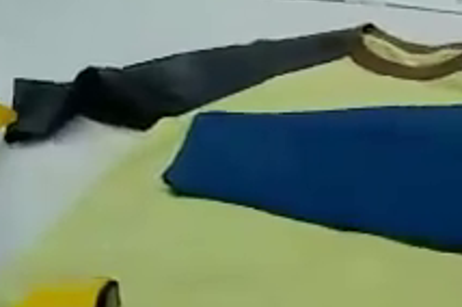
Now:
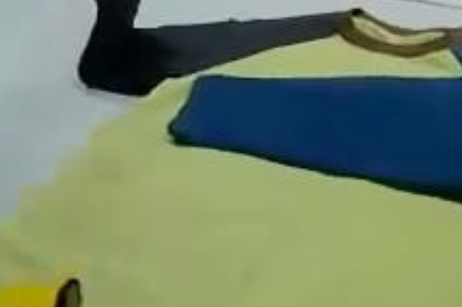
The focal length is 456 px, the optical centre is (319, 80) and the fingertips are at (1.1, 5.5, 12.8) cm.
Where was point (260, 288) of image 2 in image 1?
out of view
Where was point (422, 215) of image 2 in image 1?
[441, 275]
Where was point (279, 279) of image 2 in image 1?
out of view
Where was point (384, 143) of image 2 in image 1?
[399, 189]
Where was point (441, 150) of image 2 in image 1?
out of view
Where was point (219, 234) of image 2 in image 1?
[219, 301]
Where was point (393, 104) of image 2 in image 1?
[410, 140]
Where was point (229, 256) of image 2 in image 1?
out of view
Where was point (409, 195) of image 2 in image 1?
[426, 252]
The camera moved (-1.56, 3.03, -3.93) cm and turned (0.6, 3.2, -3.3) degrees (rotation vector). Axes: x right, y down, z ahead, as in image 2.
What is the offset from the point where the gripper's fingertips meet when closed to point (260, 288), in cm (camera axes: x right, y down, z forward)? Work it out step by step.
Match in image 1: out of view, so can't triangulate
Estimated depth ≈ 24.4 cm
Right of the camera ≈ -3.4 cm
Down from the camera ≈ 12.1 cm
From the fingertips = (right, down, depth) - fingertips = (-3.4, 12.1, 24.4) - (1.1, 5.5, 12.8) = (-4.5, 6.6, 11.6) cm
Between the fingers? no
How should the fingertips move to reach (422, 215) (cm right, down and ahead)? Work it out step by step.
Match in image 1: (441, 275)
Lens distortion: too large to triangulate
Estimated depth ≈ 27.6 cm
Right of the camera ≈ 6.5 cm
Down from the camera ≈ 8.6 cm
From the fingertips = (right, down, depth) - fingertips = (6.5, 8.6, 27.6) - (1.1, 5.5, 12.8) = (5.4, 3.1, 14.8) cm
Between the fingers? no
